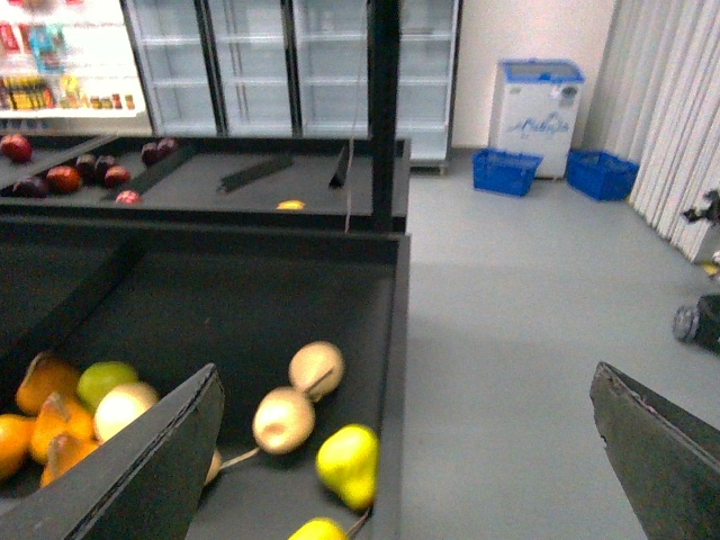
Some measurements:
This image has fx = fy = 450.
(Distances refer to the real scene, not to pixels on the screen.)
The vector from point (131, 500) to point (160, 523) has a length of 1.2 centimeters.
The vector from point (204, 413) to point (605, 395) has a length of 8.3 centimeters.
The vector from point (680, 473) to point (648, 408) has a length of 1.1 centimeters.
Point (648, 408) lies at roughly 8.1 centimeters from the camera.
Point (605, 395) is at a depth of 9.4 centimeters.
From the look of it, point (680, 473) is 7.5 centimeters from the camera.
